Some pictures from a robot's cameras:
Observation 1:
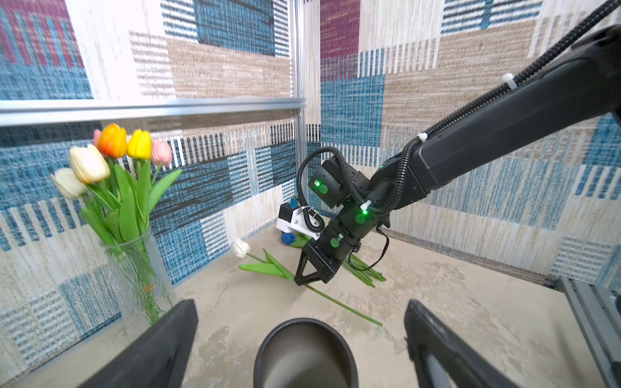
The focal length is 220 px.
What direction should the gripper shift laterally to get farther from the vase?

Right

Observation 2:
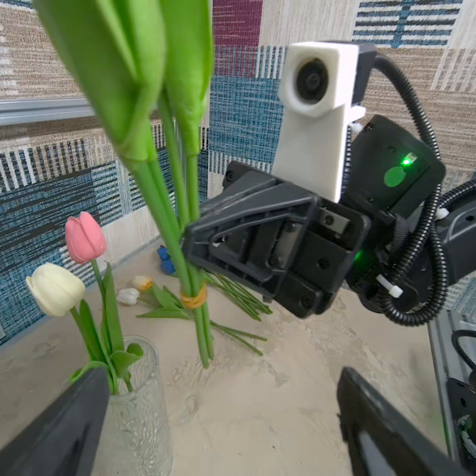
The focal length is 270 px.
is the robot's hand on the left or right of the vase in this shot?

Right

